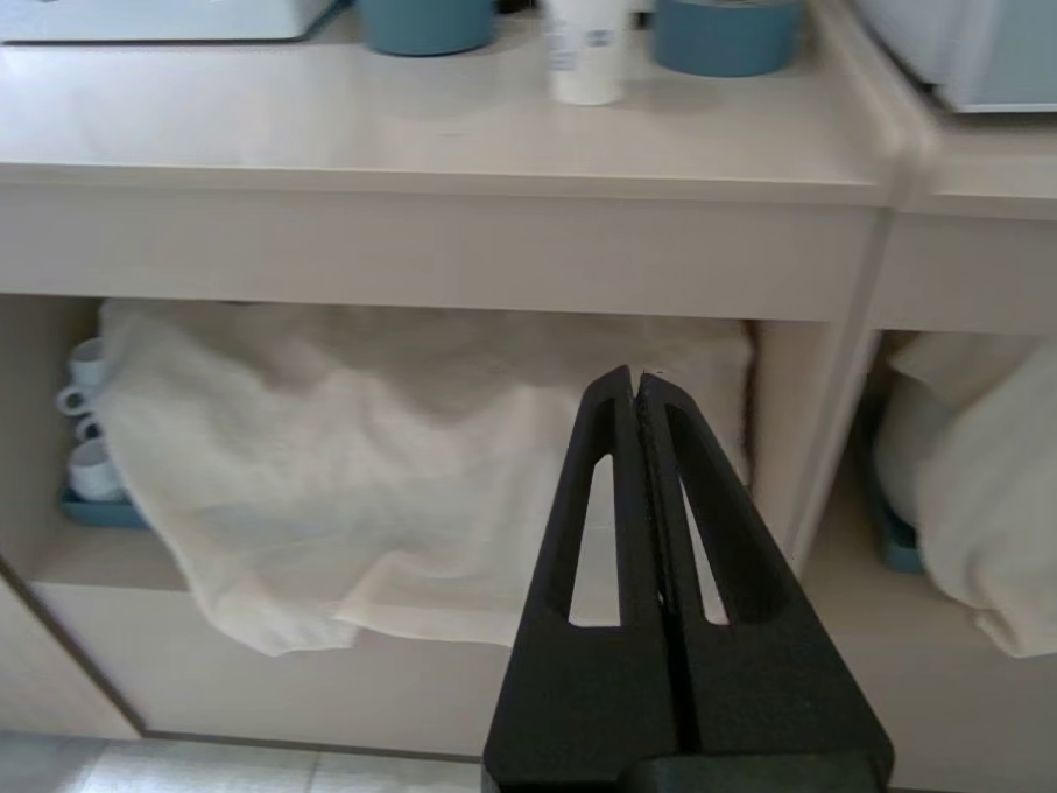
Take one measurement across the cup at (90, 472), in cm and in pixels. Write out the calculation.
Actual size: about 7.0 cm
Opposite edges: (79, 445), (103, 502)
Apparent size = sqrt((103 - 79)^2 + (502 - 445)^2) = 62 px
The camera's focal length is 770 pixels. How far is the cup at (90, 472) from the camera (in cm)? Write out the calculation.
Distance = focal length * actual size / apparent size = 770 * 7.0 / 62 = 86.9 cm
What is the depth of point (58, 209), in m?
0.510
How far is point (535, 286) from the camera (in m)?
0.525
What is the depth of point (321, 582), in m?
0.836
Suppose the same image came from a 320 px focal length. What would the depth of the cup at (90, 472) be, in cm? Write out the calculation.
Distance = focal length * actual size / apparent size = 320 * 7.0 / 62 = 36.1 cm
